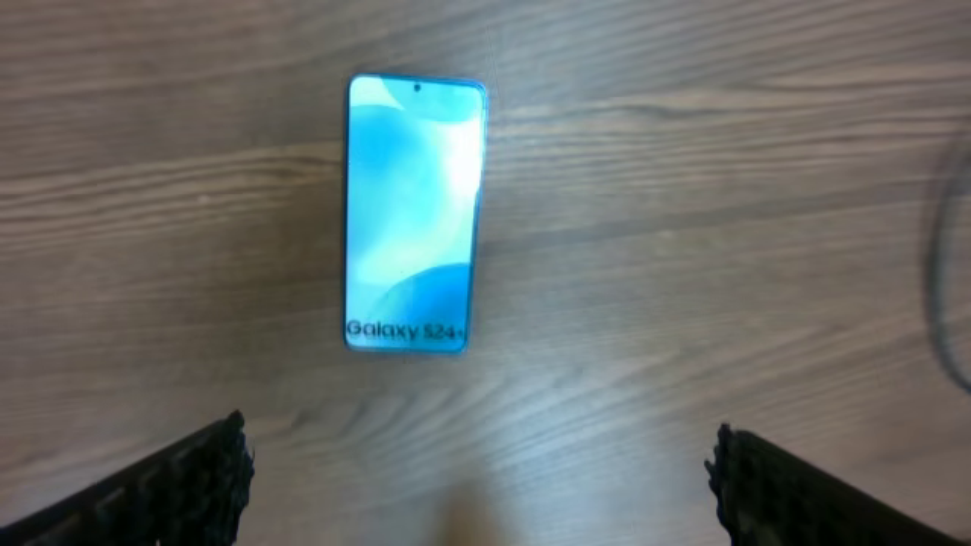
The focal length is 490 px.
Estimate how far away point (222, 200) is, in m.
0.281
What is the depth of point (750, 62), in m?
0.286
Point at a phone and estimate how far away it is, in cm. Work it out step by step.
Pixel: (416, 116)
Edge pixels: (408, 351), (418, 77)
Apparent size = √((418 - 408)² + (351 - 77)²) = 274 px
Physical size ≈ 15.7 cm
Depth = focal length · physical size / apparent size = 490 · 15.7 / 274 = 28.1 cm
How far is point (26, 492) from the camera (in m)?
0.315
